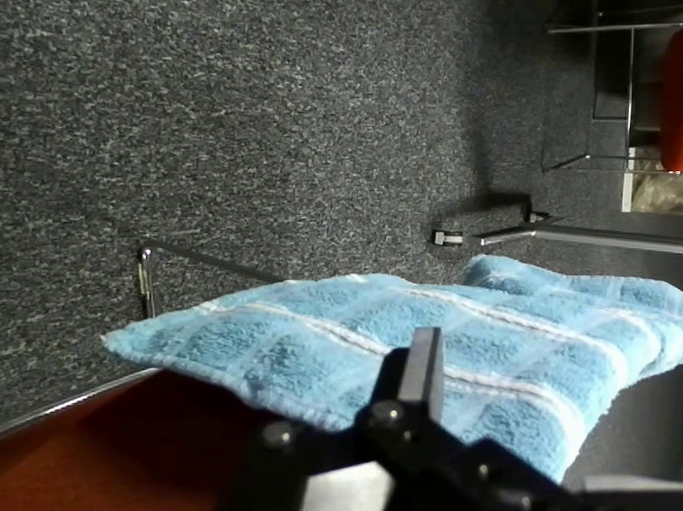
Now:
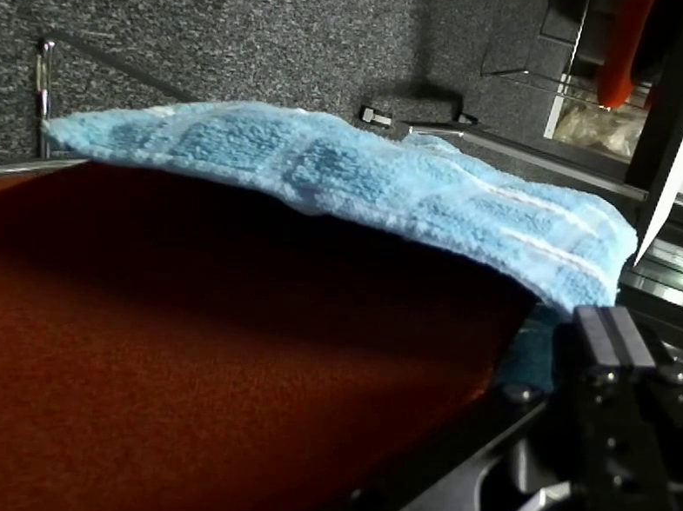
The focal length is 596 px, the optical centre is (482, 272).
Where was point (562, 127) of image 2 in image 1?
[638, 198]
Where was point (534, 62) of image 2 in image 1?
[594, 145]
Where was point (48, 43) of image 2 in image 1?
[145, 252]
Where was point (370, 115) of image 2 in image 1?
[441, 237]
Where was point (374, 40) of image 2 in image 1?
[432, 169]
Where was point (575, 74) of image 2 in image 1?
[639, 145]
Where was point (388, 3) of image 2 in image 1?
[439, 133]
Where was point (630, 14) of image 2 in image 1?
[675, 79]
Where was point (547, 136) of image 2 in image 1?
[625, 210]
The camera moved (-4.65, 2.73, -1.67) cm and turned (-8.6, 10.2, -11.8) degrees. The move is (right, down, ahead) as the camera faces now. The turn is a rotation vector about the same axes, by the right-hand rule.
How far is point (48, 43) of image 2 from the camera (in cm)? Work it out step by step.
Match in image 1: (145, 252)
Lens distortion: small
Corrected for the turn = (145, 252) rotated by (8.6, -10.2, 11.8) degrees = (-1, 61)
Shift in x = -1 - 48 = -49 px
Pixels from centre = -1 - 482 = -483 px
Depth = (focal length * move right - pixels from centre * move ahead) / shift = (596 * (-4.65) - (-483) * (-1.67)) / (-49) = (-2771.4 - 806.61) / (-49) = -3578.01 / (-49) = 73.0 cm
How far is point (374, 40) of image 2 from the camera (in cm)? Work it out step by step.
Match in image 1: (432, 169)
Lens distortion: small
Corrected for the turn = (432, 169) rotated by (8.6, -10.2, 11.8) degrees = (352, 49)
Shift in x = 352 - 374 = -22 px
Pixels from centre = 352 - 482 = -130 px
Depth = (focal length * move right - pixels from centre * move ahead) / shift = (596 * (-4.65) - (-130) * (-1.67)) / (-22) = (-2771.4 - 217.1) / (-22) = -2988.5 / (-22) = 135.8 cm
